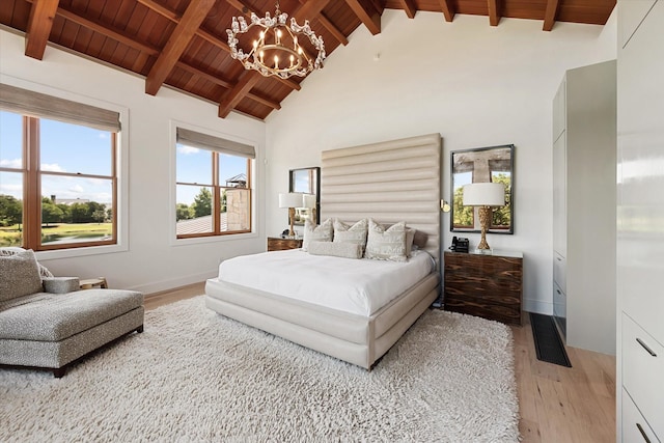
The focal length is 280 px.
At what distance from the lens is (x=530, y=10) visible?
10.9ft

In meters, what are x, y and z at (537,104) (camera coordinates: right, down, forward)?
(2.48, -1.41, 3.43)

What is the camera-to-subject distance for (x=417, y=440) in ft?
5.02

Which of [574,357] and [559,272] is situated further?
[559,272]

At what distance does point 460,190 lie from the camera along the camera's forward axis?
3.83m

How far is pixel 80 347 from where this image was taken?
2234 millimetres

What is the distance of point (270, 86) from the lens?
17.5ft

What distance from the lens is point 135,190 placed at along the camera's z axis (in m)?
4.12

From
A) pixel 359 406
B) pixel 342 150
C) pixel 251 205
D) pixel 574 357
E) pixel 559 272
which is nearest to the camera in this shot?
pixel 359 406

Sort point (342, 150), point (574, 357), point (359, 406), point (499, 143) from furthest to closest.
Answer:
1. point (342, 150)
2. point (499, 143)
3. point (574, 357)
4. point (359, 406)

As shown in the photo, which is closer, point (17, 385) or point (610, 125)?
point (17, 385)

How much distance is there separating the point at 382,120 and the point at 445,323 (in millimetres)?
3098

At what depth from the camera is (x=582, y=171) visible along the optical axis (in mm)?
2553

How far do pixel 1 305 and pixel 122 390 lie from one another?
56.9 inches

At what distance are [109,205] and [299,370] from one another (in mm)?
3675

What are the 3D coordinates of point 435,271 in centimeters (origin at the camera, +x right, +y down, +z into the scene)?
(137, 66, 376)

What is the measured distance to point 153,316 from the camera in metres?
3.28

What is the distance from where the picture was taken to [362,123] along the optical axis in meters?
4.73

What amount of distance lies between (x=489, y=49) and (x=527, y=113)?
102 centimetres

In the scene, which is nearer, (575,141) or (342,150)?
(575,141)

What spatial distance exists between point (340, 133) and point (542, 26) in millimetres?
2950

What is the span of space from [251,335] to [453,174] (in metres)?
3.20

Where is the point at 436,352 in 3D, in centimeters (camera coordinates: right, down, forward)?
(90, 113, 246)
